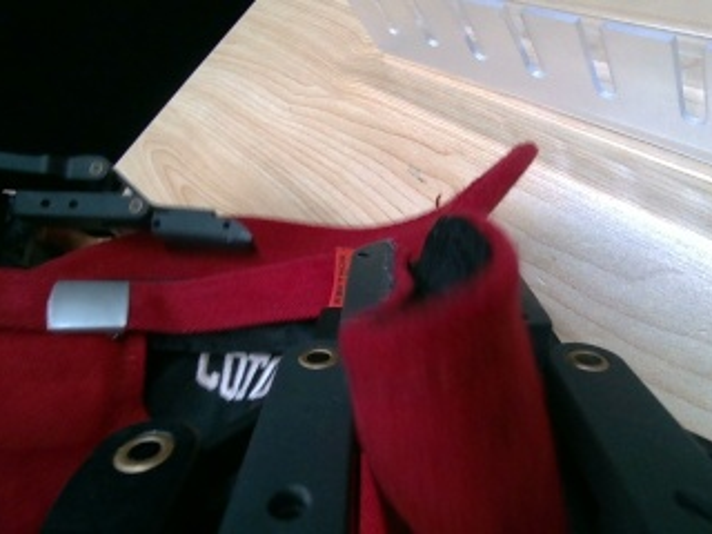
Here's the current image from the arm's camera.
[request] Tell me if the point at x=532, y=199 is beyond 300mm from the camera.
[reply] no
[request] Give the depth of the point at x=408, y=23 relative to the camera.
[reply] 278mm
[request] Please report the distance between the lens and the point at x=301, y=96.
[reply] 376mm
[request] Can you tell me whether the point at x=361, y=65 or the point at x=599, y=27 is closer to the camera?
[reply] the point at x=599, y=27
